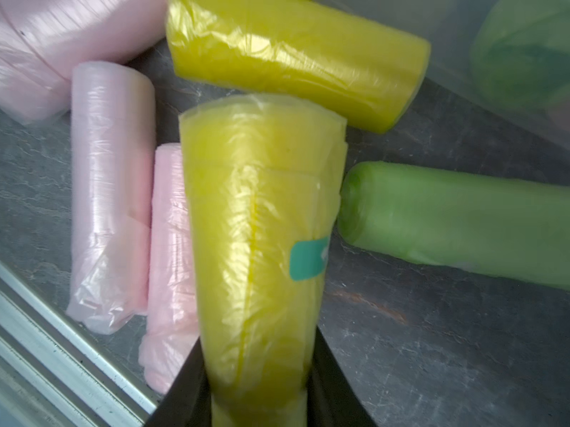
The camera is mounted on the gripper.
**Question:** How far away from the viewer does the held yellow roll at column 262, row 221 sit? Answer in centimeters.
**Answer:** 6.2

**Question:** Of the surface at column 45, row 409 and the surface at column 145, row 357, which one is farther from the camera?
**Answer:** surface at column 45, row 409

**Question:** need distance the surface at column 447, row 300 to the held yellow roll at column 262, row 221
Answer in centimeters.
**Answer:** 17.6

